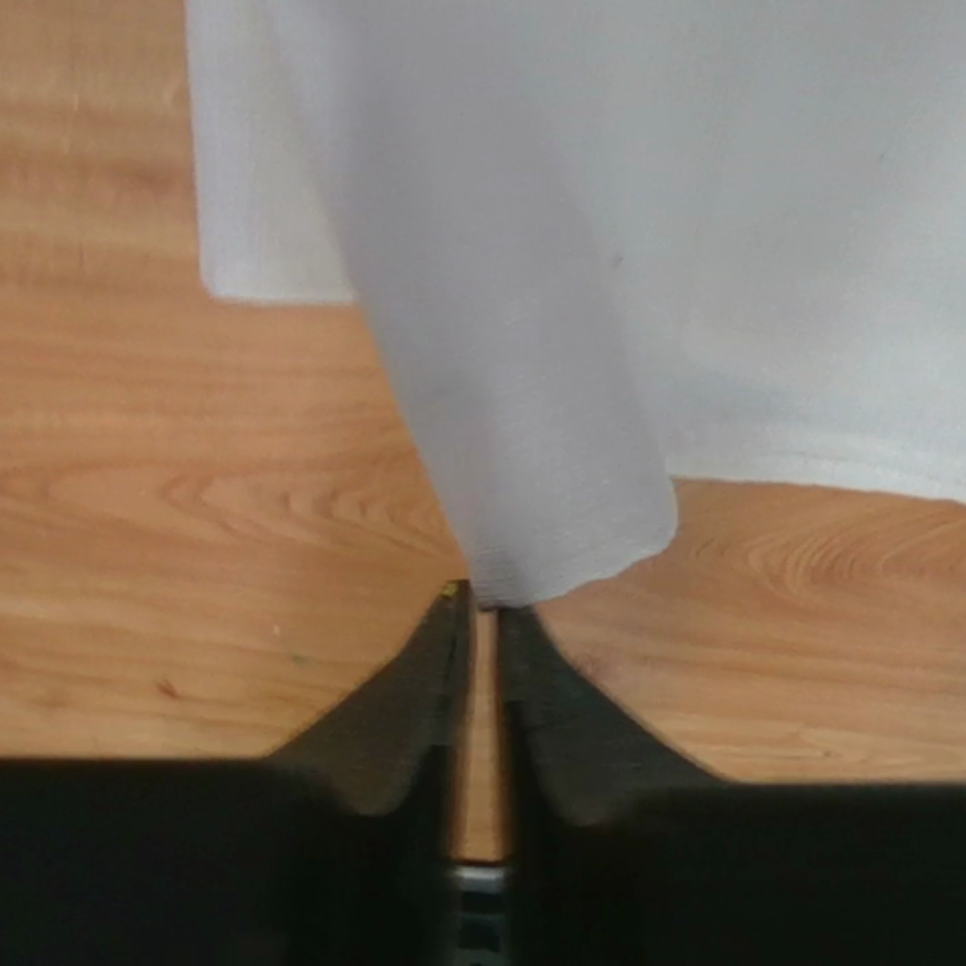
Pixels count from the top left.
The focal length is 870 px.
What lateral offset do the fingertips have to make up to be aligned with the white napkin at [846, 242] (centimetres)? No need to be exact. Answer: Should be 8cm to the right.
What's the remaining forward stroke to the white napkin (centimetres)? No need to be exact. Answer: 8cm more.
